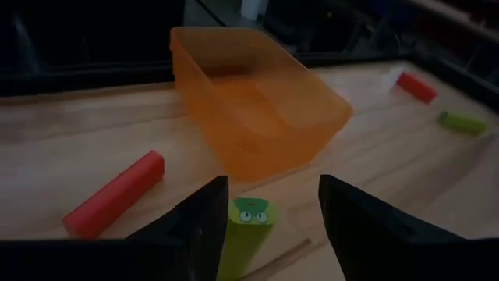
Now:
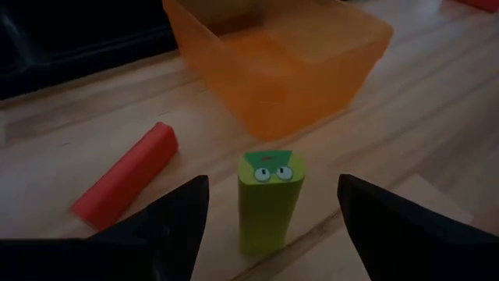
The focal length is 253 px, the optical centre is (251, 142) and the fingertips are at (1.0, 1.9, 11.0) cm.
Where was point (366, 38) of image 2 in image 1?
[332, 112]
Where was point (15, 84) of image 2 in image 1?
[13, 87]
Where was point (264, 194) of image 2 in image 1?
[244, 232]
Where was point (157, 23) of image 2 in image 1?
[157, 55]
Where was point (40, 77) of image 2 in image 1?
[39, 85]
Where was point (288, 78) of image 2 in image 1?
[270, 138]
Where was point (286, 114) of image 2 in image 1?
[261, 163]
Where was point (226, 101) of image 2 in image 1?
[211, 140]
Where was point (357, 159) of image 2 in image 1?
[311, 209]
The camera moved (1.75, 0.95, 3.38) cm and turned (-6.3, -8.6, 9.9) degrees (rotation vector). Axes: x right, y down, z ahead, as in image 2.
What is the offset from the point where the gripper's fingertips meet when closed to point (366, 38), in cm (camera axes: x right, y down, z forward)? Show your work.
Same point in image 1: (332, 112)
Lens distortion: small
With the camera's turn undone = (332, 112) rotated by (6.3, 8.6, -9.9) degrees = (369, 62)
Disparity in y = 62 − 38 = 24 px
Pixels from centre = 62 − 142 = -80 px
Depth = (focal length × move down − pixels from centre × move ahead) ÷ disparity = (253 × 0.95 − (-80) × 3.38) ÷ 24 = (240.35 − (-270.4)) ÷ 24 = 510.75 ÷ 24 = 21.3 cm
Right of the camera = (x − centre x) × depth ÷ focal length = (366 − 251) × 21.3 ÷ 253 = 9.7 cm
Down from the camera = (y − centre y) × depth ÷ focal length = (38 − 142) × 21.3 ÷ 253 = -8.8 cm
Offset = (right, down, depth) − fingertips = (9.7, -8.8, 21.3) − (1.0, 1.9, 11.0) = (8.7, -10.7, 10.3) cm
Would the fingertips close on that exact spot? no
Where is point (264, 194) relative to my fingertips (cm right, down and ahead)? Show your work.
Same point in image 1: (244, 232)
Lens distortion: small
With the camera's turn undone = (244, 232) rotated by (6.3, 8.6, -9.9) degrees = (295, 199)
Disparity in x = 295 − 264 = 31 px
Pixels from centre = 295 − 251 = 44 px
Depth = (focal length × move right − pixels from centre × move ahead) ÷ disparity = (253 × 1.75 − 44 × 3.38) ÷ 31 = (442.75 − 148.72) ÷ 31 = 294.03 ÷ 31 = 9.5 cm
Right of the camera = (x − centre x) × depth ÷ focal length = (264 − 251) × 9.5 ÷ 253 = 0.5 cm
Down from the camera = (y − centre y) × depth ÷ focal length = (194 − 142) × 9.5 ÷ 253 = 2.0 cm
Offset = (right, down, depth) − fingertips = (0.5, 2.0, 9.5) − (1.0, 1.9, 11.0) = (-0.5, 0.1, -1.5) cm
Would the fingertips close on that exact spot? yes
